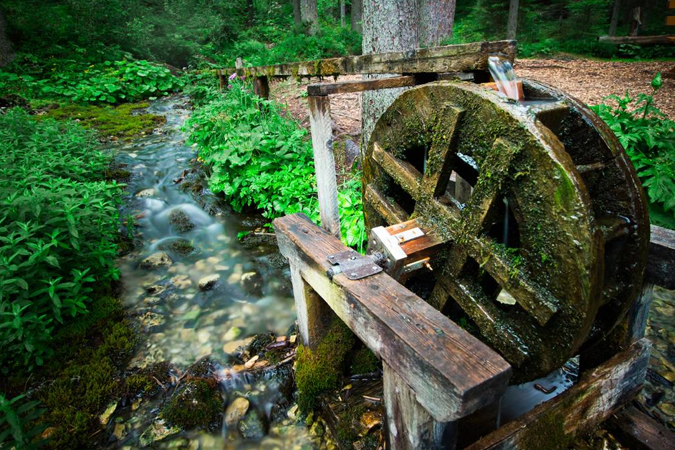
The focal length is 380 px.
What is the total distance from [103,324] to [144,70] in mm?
11701

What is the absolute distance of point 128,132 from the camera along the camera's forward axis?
363 inches

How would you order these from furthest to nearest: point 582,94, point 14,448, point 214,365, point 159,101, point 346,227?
point 159,101 > point 582,94 > point 346,227 > point 214,365 > point 14,448

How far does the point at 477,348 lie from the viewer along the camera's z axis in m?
1.57

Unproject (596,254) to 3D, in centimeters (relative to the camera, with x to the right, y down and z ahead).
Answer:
(118, 13, 174)

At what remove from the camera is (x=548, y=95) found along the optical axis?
7.87 ft

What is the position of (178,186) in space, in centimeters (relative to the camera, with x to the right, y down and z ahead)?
(-298, -72, 715)

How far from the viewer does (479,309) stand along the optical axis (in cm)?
227

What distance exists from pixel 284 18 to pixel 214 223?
2009cm

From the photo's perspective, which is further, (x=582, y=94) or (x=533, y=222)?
(x=582, y=94)

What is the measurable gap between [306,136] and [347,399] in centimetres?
497

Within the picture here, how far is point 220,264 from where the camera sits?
5.21 metres

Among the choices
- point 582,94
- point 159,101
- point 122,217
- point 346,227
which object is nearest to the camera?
point 346,227

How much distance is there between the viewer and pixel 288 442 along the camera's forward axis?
9.63 ft

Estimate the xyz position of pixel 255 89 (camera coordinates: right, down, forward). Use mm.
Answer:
(-1635, -2701, 7629)

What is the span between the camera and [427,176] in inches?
99.8

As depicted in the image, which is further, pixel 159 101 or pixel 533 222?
pixel 159 101

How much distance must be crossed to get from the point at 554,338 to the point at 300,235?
166 cm

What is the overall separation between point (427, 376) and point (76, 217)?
12.7 ft

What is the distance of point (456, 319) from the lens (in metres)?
2.79

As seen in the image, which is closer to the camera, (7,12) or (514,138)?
(514,138)

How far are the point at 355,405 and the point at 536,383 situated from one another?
1465mm

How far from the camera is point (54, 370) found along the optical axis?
331cm
